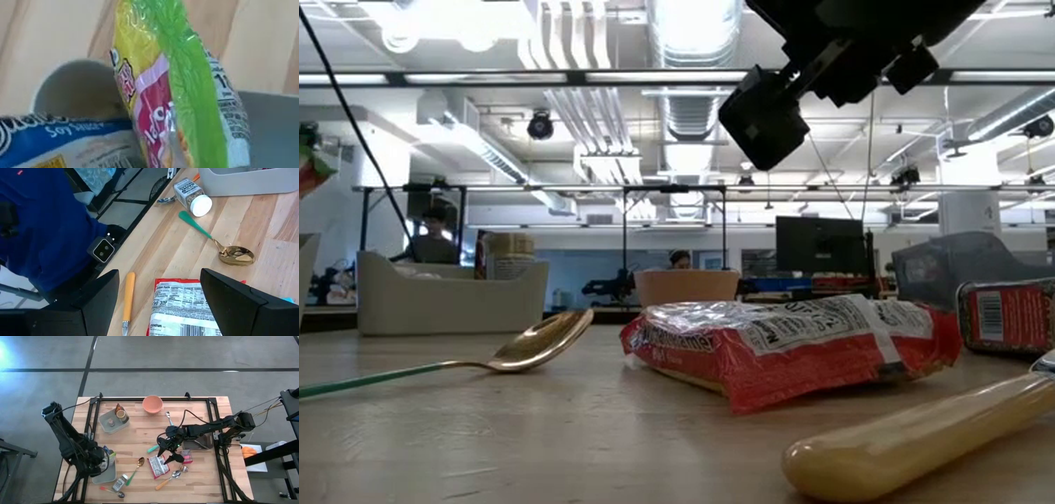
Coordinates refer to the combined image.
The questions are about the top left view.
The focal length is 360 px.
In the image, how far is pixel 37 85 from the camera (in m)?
0.24

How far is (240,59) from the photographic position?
24.0cm

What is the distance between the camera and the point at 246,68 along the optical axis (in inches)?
9.39

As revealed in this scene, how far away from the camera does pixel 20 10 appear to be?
25.4cm

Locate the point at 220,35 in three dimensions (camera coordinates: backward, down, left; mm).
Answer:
(-245, -32, -48)

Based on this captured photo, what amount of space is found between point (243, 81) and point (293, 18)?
0.06 meters

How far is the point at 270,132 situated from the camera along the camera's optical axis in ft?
0.74

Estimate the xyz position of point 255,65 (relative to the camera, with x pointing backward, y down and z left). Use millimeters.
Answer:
(-239, -12, -71)

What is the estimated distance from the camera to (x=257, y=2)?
0.25 metres

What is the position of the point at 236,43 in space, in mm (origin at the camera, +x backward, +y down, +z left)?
(-243, -26, -59)

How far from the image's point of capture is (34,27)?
0.825 feet

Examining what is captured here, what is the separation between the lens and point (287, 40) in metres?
0.24

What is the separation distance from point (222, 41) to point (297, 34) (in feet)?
0.17

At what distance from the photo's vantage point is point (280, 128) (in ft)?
0.74
